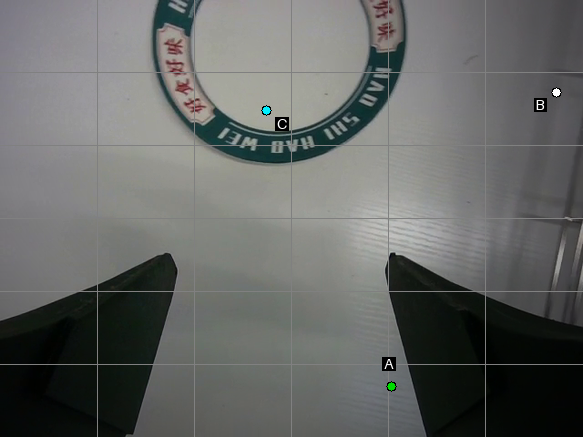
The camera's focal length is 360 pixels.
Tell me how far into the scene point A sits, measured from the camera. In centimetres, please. 26.1 cm
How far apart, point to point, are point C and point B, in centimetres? 21.2 cm
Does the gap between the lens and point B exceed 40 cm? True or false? False
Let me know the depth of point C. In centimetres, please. 26.6 cm
